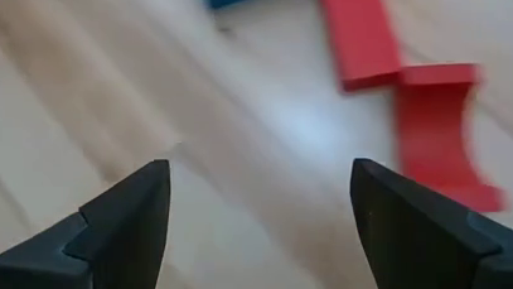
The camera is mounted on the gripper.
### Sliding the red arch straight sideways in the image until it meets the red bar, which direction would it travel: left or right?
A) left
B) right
A

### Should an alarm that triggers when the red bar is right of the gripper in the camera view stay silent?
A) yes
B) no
B

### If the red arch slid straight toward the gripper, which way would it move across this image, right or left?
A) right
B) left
B

